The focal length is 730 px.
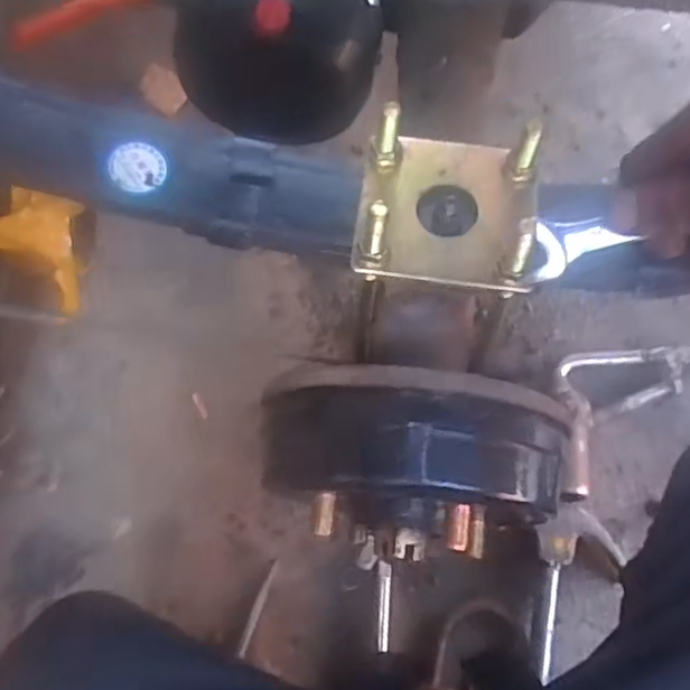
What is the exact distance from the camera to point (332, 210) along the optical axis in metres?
0.355

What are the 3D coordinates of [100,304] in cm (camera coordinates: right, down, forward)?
(-23.2, -3.9, 68.8)

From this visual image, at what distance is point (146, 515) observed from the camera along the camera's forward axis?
646mm

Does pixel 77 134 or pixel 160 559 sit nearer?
pixel 77 134

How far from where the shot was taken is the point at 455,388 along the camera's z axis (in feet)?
1.119

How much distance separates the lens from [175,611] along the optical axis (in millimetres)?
619

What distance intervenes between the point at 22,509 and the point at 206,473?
0.547 feet

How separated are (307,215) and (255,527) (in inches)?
14.92

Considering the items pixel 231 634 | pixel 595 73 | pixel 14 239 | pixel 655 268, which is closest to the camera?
pixel 655 268

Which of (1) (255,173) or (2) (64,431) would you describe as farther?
(2) (64,431)

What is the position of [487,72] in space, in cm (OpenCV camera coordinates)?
(9.6, -18.2, 48.5)

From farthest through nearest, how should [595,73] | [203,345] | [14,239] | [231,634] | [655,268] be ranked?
[595,73]
[203,345]
[231,634]
[14,239]
[655,268]

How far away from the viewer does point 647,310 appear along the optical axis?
719 mm

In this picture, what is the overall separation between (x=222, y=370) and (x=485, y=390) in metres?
0.387

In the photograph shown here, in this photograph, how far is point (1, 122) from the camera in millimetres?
326

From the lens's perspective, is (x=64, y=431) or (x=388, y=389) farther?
(x=64, y=431)

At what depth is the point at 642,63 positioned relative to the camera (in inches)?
31.21

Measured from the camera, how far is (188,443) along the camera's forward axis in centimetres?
66.7

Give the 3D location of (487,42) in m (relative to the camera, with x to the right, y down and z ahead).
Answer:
(0.092, -0.195, 0.467)

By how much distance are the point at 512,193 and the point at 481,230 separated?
0.085 feet

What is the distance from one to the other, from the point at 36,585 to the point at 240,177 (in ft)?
1.535

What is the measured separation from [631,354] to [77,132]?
0.534 meters

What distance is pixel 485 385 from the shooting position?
0.345 m
